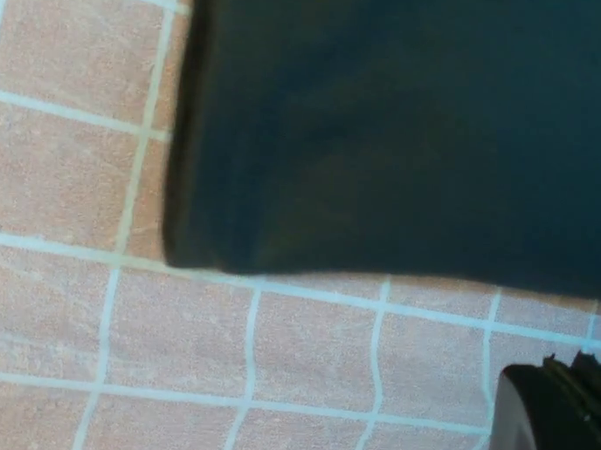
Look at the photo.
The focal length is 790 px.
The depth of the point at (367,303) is 11.0 in.
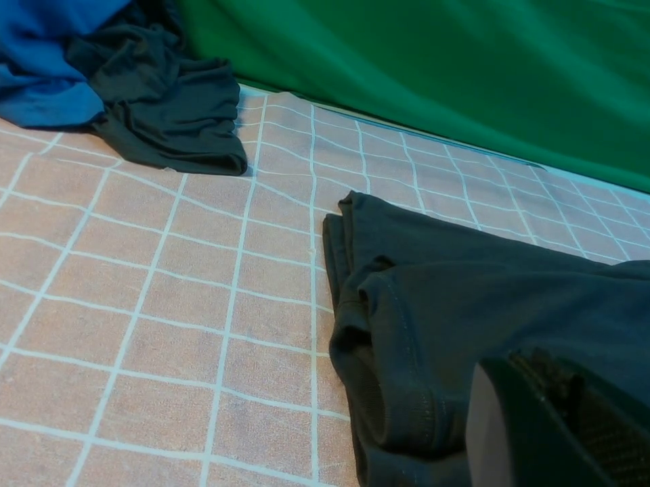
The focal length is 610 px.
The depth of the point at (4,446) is 9.1 in.
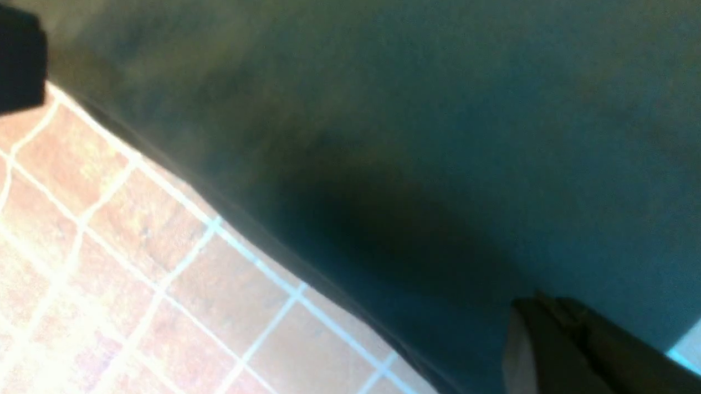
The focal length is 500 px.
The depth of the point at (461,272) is 7.0 in.
